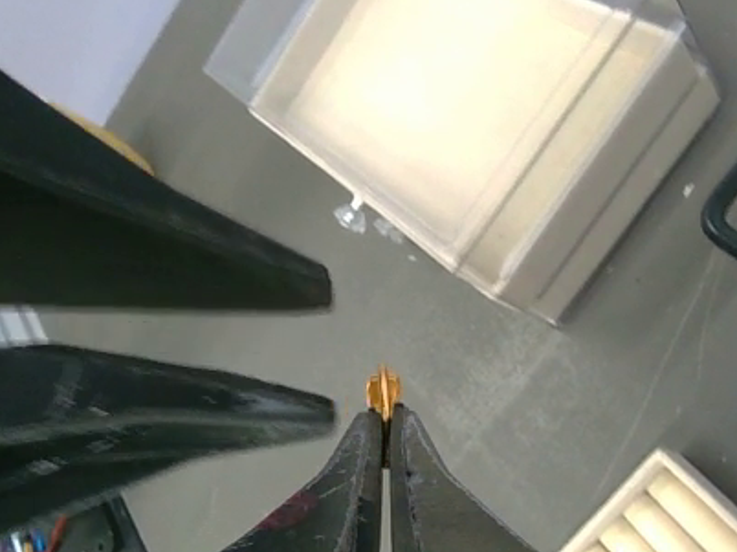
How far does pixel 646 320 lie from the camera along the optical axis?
1.093 feet

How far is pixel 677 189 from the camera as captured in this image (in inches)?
13.47

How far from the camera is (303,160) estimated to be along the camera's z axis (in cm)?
51.9

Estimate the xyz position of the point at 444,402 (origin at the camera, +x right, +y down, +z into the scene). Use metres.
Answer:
(0.042, 0.070, 0.390)

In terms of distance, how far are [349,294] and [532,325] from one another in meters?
0.131

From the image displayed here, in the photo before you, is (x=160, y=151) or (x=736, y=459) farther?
(x=160, y=151)

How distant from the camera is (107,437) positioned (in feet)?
0.398

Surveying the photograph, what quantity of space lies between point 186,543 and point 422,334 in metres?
0.228

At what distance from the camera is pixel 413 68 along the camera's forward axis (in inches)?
16.13

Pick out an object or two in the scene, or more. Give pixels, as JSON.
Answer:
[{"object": "tiny gold ring", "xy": [384, 384]}, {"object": "clear box", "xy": [462, 103]}]

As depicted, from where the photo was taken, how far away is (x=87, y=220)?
0.398ft

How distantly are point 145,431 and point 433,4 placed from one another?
350 millimetres

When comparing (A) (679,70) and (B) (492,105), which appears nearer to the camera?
(A) (679,70)

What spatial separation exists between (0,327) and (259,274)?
0.702 m

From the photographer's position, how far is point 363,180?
39.0 cm

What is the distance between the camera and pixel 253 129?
1.857 ft

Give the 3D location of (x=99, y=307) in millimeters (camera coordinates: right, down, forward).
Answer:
(-54, 7, 148)

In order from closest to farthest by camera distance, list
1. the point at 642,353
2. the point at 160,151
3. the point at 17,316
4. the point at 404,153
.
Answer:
1. the point at 642,353
2. the point at 404,153
3. the point at 160,151
4. the point at 17,316
